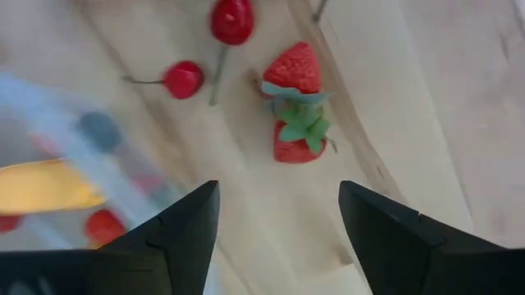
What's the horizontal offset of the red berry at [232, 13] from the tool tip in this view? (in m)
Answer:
left 0.026 meters
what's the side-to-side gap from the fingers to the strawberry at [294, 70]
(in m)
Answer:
right 0.007 meters
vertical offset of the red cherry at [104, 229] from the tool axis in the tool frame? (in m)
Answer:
down 0.058 meters
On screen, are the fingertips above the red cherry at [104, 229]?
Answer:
yes
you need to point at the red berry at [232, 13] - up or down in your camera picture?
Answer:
up
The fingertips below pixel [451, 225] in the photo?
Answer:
no
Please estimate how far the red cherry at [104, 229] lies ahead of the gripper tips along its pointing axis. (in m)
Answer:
about 0.052 meters
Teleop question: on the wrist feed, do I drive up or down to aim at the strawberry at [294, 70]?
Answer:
up
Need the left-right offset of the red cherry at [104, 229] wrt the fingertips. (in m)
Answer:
left 0.116 meters
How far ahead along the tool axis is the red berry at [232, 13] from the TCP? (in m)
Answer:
about 0.060 meters
